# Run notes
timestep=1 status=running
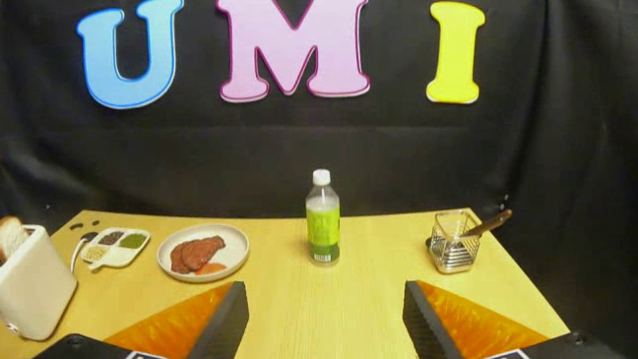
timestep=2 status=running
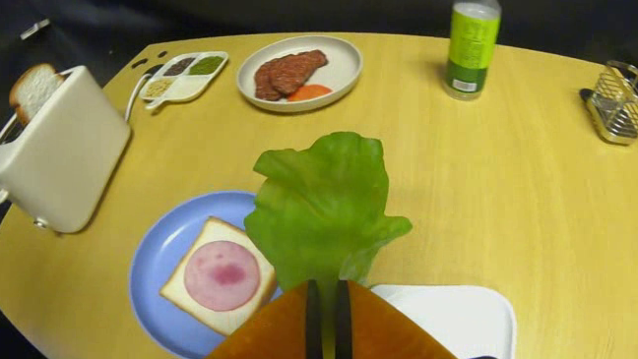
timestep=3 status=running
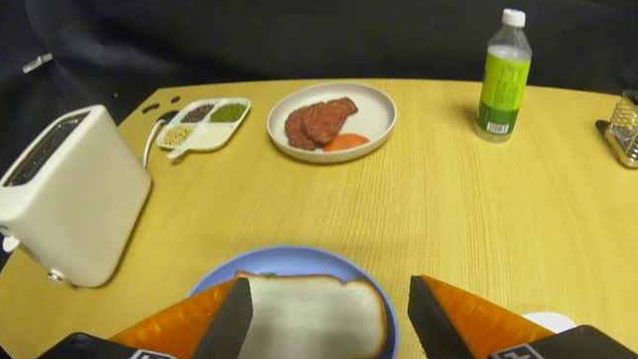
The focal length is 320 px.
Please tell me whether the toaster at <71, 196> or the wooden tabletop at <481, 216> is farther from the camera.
the wooden tabletop
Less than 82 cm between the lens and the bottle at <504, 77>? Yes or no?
yes
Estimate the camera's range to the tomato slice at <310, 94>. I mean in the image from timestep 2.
around 45.4 cm
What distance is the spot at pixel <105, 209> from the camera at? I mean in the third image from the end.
around 84.5 cm
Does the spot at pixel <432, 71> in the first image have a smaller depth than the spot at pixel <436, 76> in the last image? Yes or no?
no
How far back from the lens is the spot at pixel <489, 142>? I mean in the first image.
around 80.8 cm
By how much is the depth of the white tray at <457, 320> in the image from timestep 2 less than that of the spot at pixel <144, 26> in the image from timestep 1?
39.9 cm
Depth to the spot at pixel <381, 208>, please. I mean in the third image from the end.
around 86.5 cm
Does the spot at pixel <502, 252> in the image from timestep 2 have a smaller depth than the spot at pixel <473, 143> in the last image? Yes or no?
yes
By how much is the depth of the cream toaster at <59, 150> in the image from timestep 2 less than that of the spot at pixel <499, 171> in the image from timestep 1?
54.7 cm
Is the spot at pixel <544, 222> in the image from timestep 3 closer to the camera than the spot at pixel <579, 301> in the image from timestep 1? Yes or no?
yes
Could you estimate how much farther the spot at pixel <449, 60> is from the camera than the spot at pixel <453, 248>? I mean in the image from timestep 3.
around 27.7 cm
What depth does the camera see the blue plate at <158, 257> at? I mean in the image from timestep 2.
around 30.5 cm
